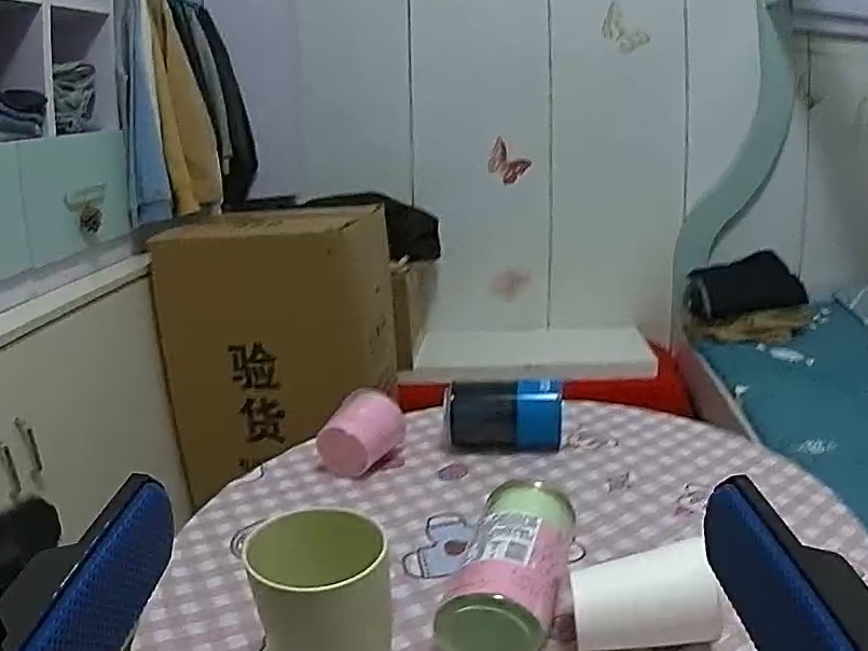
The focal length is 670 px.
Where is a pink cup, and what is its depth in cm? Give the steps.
Position in the image: (366, 429)
Edges: (321, 463), (396, 403)
Apparent span = sqrt((396 - 321)^2 + (463 - 403)^2) = 96 px
Real span ≈ 9.2 cm
Depth = focal length * real span / apparent span = 670 * 9.2 / 96 = 64.2 cm
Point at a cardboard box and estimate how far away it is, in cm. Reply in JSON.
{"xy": [413, 278], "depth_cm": 183.2}
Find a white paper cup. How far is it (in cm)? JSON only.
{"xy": [647, 599], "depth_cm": 34.8}
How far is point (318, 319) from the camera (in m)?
1.282
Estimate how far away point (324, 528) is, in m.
0.371
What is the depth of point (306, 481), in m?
0.605
